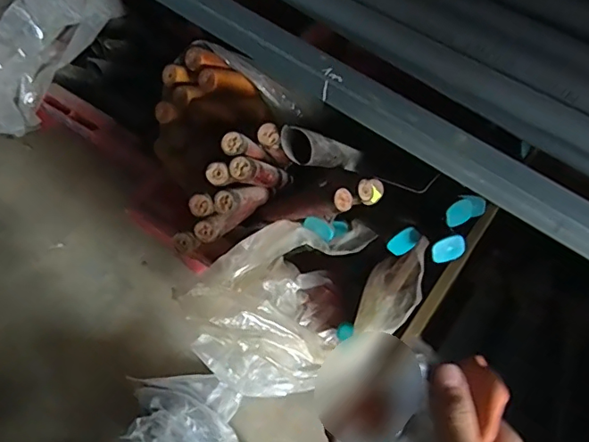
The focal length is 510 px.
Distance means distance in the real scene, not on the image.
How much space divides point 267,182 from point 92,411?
0.37 m

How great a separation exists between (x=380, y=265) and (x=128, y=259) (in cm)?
37.7

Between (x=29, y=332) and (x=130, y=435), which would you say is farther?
(x=29, y=332)

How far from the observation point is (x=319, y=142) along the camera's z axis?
50.6 cm

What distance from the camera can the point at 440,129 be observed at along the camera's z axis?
366 mm

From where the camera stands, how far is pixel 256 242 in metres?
0.53

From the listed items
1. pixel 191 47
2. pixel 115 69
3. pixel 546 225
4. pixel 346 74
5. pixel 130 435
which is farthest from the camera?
pixel 115 69

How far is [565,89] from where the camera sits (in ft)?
1.07

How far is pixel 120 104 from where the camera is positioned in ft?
2.78

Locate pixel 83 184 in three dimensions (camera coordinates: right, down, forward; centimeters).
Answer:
(-34.7, -6.1, 83.0)

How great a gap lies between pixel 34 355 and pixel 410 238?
0.53m

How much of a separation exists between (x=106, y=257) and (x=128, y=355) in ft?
0.51

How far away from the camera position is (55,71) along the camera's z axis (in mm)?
698

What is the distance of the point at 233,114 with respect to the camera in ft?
2.11

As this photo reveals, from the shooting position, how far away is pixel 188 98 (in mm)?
603

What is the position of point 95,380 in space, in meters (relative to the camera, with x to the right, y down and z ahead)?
(-0.263, 0.210, 0.666)

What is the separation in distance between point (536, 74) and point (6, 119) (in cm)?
70.0

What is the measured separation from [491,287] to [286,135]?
0.35 m

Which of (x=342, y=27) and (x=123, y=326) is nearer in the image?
(x=342, y=27)

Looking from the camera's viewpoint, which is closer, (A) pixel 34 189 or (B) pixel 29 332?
(B) pixel 29 332

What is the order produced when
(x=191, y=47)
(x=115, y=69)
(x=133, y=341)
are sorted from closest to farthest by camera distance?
(x=191, y=47) → (x=133, y=341) → (x=115, y=69)

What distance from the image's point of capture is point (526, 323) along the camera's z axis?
614 mm

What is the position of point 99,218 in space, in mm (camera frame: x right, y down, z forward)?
(-308, -4, 797)
